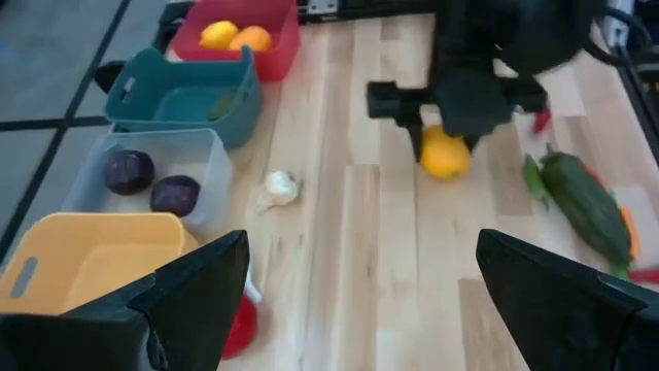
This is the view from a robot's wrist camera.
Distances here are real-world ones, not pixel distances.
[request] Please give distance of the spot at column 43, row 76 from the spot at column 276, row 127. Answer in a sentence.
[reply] It's about 2.45 meters.
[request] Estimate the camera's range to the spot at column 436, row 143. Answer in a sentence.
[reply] The depth is 0.39 meters.
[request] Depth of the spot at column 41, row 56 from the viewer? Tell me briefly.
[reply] Depth: 2.21 meters.
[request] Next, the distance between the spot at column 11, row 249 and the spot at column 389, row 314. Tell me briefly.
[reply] Around 1.90 meters.
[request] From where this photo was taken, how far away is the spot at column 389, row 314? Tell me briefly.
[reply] Approximately 0.36 meters.
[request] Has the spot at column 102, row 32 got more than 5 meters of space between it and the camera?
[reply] No.
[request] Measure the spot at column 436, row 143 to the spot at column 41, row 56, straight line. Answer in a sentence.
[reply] They're about 2.88 meters apart.
